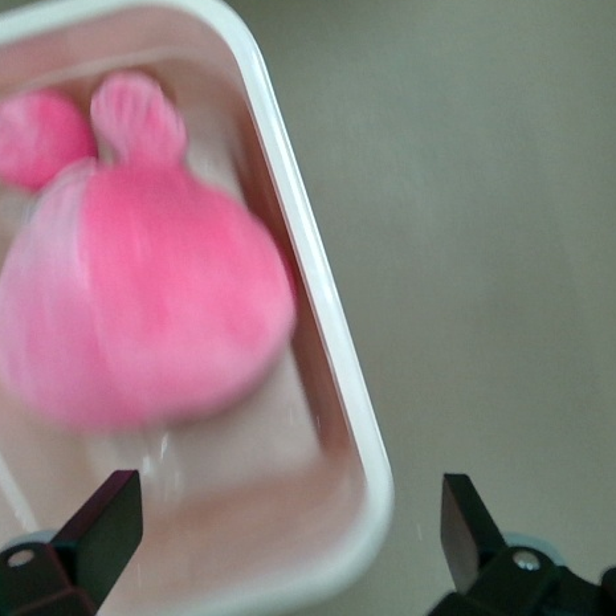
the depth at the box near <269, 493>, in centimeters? 35.9 cm
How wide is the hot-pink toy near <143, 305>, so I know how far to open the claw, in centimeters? 14.1 cm
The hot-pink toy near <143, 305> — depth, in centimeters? 25.7 cm
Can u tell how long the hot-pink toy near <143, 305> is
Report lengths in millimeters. 204 mm
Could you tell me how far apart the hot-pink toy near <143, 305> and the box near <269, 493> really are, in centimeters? 17.5 cm
